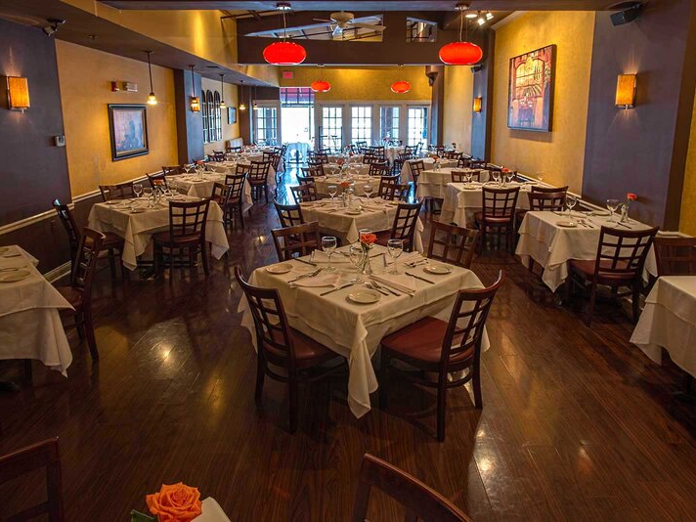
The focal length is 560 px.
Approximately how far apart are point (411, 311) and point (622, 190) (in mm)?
4075

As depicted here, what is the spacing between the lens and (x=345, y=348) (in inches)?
135

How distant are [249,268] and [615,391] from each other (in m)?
4.62

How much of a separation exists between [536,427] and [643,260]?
90.3 inches

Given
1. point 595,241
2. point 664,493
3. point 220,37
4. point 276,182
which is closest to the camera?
point 664,493

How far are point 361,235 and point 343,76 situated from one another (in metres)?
18.5

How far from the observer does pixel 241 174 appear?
31.9 ft

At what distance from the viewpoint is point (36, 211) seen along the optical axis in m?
6.68

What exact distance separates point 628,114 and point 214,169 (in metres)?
8.09

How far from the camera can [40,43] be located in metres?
6.75

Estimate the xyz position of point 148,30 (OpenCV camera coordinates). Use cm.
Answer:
(-276, -318, 779)

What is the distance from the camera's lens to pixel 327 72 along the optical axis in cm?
2099

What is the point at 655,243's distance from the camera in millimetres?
4136

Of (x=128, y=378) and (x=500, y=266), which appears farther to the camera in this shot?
(x=500, y=266)

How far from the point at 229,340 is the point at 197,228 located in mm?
2476

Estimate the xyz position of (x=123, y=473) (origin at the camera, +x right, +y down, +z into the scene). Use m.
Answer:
(-1.24, 1.18, 3.12)

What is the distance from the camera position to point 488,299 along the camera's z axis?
3401 millimetres

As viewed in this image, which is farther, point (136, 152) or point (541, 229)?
point (136, 152)

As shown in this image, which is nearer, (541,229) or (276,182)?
(541,229)

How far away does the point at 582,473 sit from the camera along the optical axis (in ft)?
10.1

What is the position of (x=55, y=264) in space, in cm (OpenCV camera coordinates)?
(-363, 4, 700)

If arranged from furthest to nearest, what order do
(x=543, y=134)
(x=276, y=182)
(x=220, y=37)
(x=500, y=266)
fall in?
1. (x=276, y=182)
2. (x=220, y=37)
3. (x=543, y=134)
4. (x=500, y=266)

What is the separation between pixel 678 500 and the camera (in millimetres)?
2863
